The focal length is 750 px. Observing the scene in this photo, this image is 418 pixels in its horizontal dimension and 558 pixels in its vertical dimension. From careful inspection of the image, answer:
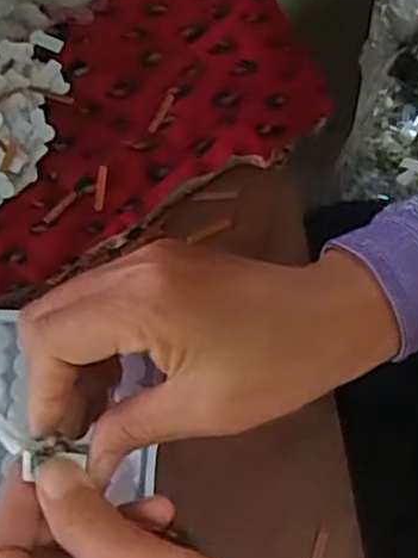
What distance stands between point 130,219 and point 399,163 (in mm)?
634

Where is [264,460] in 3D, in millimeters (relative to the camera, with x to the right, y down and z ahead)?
(26, 83, 334)

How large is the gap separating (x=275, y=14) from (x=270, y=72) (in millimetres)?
37

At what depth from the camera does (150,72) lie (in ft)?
1.315

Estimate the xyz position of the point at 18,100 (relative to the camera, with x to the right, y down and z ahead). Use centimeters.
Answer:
(-9.5, -8.9, 39.6)

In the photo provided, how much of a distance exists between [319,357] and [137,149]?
0.517 ft

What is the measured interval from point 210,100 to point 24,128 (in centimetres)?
9.5

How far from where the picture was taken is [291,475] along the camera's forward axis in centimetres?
33.3

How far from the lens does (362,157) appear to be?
94.0cm

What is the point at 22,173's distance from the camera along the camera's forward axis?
0.385 meters

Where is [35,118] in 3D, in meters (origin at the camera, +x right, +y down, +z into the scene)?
(-0.087, -0.080, 0.394)

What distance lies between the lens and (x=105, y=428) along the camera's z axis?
294 millimetres

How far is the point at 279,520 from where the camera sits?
331mm

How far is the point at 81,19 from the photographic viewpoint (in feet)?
1.358

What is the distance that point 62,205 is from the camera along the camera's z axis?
0.378m

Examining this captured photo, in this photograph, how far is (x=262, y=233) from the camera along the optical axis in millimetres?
377

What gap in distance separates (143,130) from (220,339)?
0.157 meters
